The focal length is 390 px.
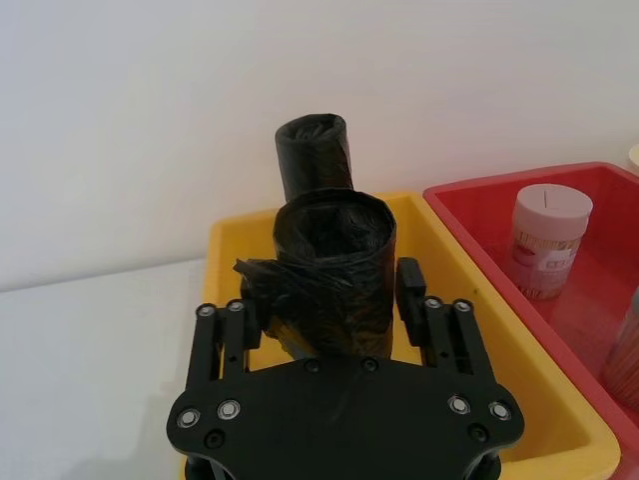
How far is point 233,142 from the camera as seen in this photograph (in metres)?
0.38

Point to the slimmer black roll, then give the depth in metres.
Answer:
(315, 154), 0.224 metres

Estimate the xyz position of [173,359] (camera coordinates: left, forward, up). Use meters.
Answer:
(0.127, 0.342, -0.103)

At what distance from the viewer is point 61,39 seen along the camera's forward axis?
12.37 inches

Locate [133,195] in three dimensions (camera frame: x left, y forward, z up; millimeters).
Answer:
(188, 397, 47)

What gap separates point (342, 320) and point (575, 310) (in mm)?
281

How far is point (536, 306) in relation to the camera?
342mm

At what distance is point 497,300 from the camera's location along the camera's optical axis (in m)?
0.24

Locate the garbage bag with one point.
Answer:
(334, 251)

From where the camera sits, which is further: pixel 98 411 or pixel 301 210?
pixel 98 411

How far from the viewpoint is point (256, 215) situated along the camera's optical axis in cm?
36.7

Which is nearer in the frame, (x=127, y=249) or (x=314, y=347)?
(x=314, y=347)

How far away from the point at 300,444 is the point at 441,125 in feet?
1.20

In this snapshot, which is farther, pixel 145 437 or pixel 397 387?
pixel 145 437

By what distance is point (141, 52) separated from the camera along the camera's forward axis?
12.81 inches

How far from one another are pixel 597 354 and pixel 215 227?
326mm

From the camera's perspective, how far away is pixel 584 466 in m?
0.16

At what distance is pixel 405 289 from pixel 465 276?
123mm

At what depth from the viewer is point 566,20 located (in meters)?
0.35
